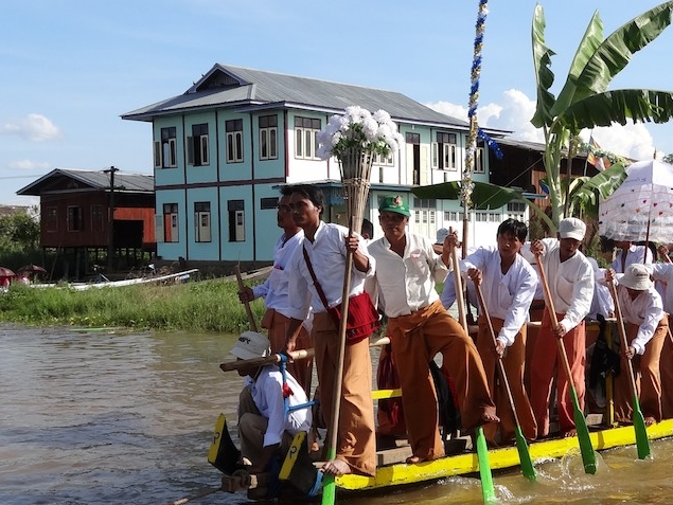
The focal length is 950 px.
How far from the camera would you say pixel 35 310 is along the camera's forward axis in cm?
2453

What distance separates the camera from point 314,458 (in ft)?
20.8

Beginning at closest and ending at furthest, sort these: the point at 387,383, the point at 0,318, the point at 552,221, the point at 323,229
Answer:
the point at 323,229
the point at 387,383
the point at 552,221
the point at 0,318

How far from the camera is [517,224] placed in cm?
744

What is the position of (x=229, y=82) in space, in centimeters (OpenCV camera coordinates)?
(-363, -582, 3266)

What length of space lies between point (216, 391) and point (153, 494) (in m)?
5.00

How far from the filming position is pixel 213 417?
11.1 metres

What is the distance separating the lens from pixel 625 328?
27.9ft

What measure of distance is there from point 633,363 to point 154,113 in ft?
87.6

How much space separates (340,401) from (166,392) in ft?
23.2

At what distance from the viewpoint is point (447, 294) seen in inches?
301

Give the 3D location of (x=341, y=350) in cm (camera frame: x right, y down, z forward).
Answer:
(4, 63, 616)

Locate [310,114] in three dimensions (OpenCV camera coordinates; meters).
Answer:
(-0.85, -4.43, 30.65)

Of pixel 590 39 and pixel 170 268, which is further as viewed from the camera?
pixel 170 268

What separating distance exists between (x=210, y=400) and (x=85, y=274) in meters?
27.0

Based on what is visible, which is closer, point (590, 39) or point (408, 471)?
point (408, 471)

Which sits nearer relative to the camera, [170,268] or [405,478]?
[405,478]

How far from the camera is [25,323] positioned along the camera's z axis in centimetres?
2390

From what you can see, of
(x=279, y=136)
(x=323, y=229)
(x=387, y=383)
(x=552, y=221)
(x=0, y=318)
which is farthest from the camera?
(x=279, y=136)

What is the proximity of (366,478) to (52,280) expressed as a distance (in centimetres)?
3374

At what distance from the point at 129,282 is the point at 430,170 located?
11.1 meters

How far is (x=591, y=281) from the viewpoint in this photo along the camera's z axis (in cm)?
766

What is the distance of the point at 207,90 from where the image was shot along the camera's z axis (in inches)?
1317
